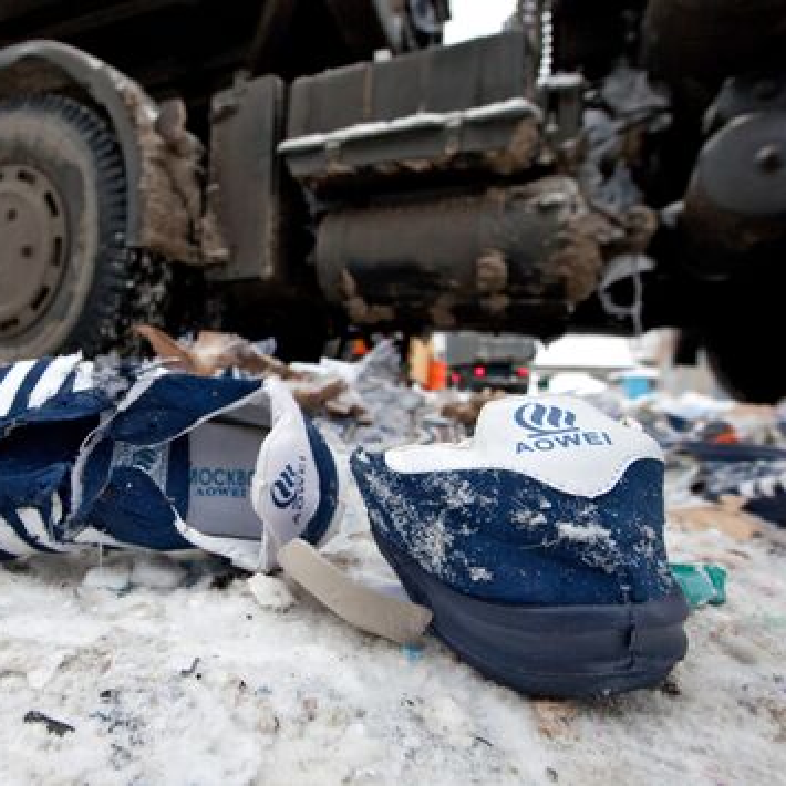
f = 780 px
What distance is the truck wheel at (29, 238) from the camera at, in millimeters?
Seen from the camera, the truck wheel at (29, 238) lies at a depth of 2930 mm.
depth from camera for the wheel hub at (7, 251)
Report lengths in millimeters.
The camera sees the wheel hub at (7, 251) at a depth of 2975 mm.
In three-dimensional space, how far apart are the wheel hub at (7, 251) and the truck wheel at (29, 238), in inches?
The distance from the wheel hub at (7, 251) to the truck wheel at (29, 238) is 4.6 in.
